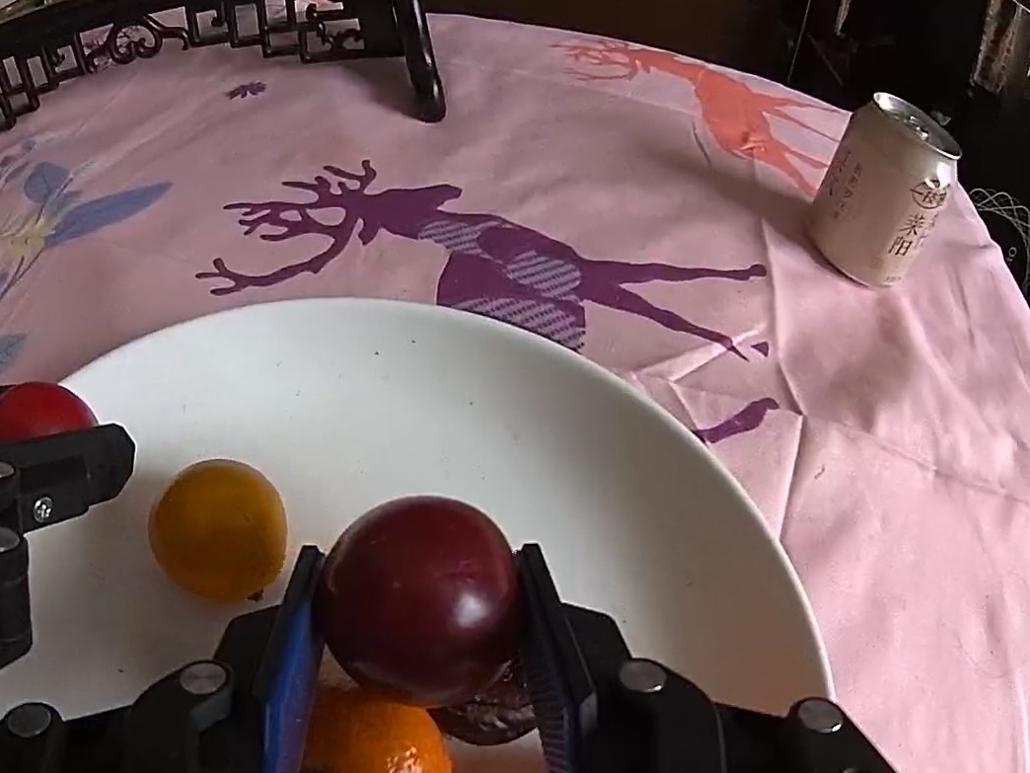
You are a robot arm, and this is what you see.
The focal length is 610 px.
**Question:** Suppose this photo were printed on window glass so it reads correctly from indoors. Seen from indoors, is the drink can at pixel (x=890, y=177) to the right or left of the yellow fruit at pixel (x=216, y=529)?
**Answer:** right

**Question:** If the arm must approach the drink can at pixel (x=890, y=177) from the side without crossing over the yellow fruit at pixel (x=216, y=529) in the image, should it come from the right or left?
**Answer:** right

**Question:** First claim: the yellow fruit at pixel (x=216, y=529) is not nearer the camera than the drink can at pixel (x=890, y=177). Second claim: the drink can at pixel (x=890, y=177) is not nearer the camera than the yellow fruit at pixel (x=216, y=529). Which is mistaken, the second claim or the first claim?
**Answer:** the first claim

